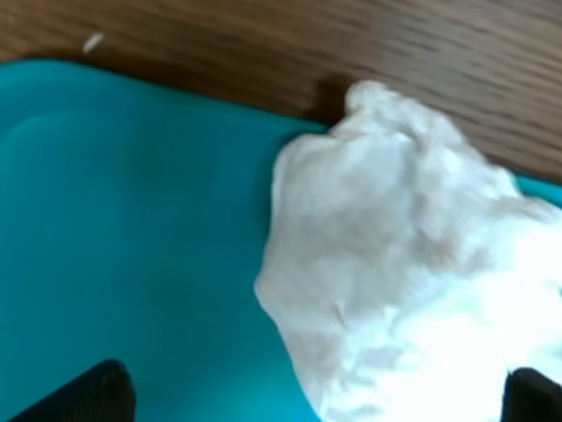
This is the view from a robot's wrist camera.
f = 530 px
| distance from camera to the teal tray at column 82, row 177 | 16.1 centimeters |
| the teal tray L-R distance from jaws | 7.2 centimeters to the left |
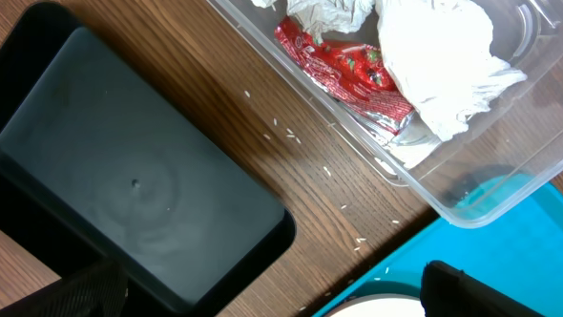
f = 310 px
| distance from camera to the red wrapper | 23.5 centimeters |
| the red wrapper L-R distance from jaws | 5.3 centimeters to the right |
